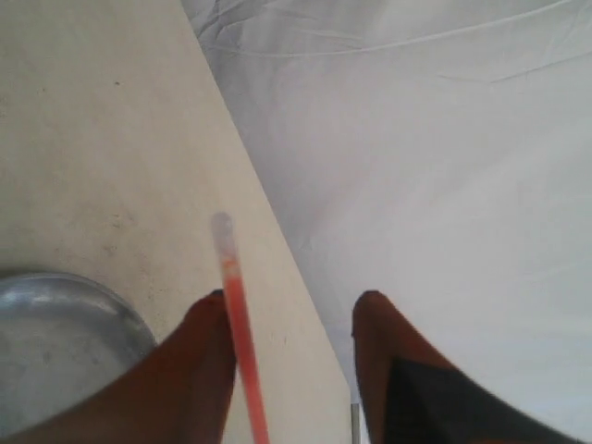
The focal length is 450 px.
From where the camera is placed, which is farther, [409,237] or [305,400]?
[409,237]

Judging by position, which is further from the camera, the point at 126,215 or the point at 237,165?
the point at 237,165

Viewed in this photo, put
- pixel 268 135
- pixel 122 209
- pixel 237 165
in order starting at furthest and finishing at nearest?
pixel 268 135, pixel 237 165, pixel 122 209

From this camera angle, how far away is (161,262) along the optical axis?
416 millimetres

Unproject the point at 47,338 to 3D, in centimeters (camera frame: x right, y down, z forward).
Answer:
(-14.8, 8.2, 27.6)

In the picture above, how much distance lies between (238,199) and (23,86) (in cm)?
35.6

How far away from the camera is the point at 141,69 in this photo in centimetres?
45.3

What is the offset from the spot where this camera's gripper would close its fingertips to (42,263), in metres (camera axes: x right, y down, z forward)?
(-0.159, 0.007, 0.168)

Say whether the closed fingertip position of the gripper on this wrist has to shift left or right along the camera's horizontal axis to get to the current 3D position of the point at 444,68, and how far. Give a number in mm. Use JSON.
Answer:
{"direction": "right", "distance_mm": 235}

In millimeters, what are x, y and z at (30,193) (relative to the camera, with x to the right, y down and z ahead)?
(-166, -5, 289)

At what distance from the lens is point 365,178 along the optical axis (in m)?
0.863

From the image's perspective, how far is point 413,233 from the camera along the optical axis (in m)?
0.916

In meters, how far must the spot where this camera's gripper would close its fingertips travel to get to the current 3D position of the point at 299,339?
0.689

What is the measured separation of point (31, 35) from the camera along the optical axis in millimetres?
317

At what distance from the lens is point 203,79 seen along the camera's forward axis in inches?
23.67

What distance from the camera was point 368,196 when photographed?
886 mm

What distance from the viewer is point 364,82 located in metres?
0.755

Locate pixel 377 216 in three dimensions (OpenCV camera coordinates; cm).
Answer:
(16.7, 3.1, 90.9)

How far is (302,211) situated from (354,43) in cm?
35.2

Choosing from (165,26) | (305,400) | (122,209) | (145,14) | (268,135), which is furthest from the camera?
(268,135)

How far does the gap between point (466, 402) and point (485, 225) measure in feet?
2.853

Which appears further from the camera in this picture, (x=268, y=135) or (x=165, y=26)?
(x=268, y=135)

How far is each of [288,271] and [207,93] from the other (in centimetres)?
34.9

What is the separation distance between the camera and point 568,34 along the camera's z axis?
0.665 metres

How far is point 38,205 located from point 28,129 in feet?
0.166

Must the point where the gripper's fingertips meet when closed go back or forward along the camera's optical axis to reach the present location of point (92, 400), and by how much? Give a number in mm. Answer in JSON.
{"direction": "back", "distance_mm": 52}

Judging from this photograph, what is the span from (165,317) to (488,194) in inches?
25.48
